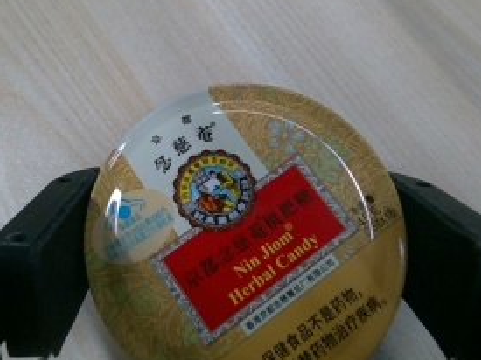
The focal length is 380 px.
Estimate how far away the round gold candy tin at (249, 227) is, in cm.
7.1
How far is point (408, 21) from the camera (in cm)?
12.0
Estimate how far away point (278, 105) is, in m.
0.077
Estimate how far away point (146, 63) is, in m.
0.118
